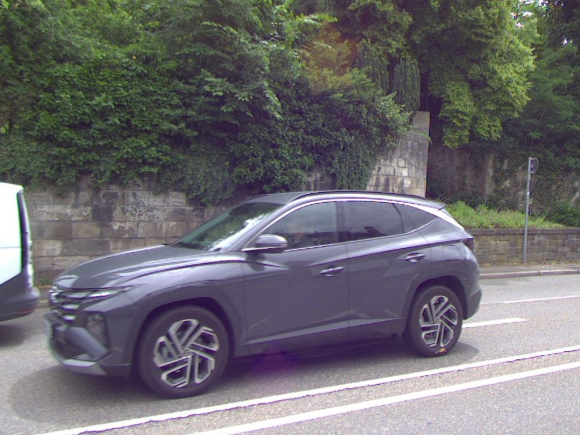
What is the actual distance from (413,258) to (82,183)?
292 inches

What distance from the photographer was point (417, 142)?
1532 centimetres

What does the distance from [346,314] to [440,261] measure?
1281 mm

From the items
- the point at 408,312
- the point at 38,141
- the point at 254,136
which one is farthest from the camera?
the point at 254,136

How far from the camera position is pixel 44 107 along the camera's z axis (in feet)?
34.1

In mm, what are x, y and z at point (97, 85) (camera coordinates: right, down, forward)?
(-3505, -2327, 10731)

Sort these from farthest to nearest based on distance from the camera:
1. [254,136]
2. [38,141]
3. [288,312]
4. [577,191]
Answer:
1. [577,191]
2. [254,136]
3. [38,141]
4. [288,312]

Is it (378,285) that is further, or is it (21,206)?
(21,206)

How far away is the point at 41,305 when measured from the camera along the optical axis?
6820 millimetres

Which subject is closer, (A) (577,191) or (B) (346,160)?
(B) (346,160)

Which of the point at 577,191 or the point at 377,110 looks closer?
the point at 377,110

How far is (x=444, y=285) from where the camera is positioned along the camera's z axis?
19.4 feet

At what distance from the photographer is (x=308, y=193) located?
13.2 meters

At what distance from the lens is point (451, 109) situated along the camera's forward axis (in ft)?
61.6

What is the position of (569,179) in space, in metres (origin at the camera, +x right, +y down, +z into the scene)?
(11.90, -1.56, 23.88)

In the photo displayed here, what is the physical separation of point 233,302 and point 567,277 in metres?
11.4

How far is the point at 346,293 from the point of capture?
538cm

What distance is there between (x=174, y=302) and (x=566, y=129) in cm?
2549

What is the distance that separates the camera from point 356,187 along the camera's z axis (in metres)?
13.5

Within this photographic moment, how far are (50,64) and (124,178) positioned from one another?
7.71 ft

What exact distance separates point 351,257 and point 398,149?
975cm

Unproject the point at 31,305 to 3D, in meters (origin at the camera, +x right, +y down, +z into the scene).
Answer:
(-2.83, 0.93, 6.55)

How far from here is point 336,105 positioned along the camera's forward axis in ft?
42.0
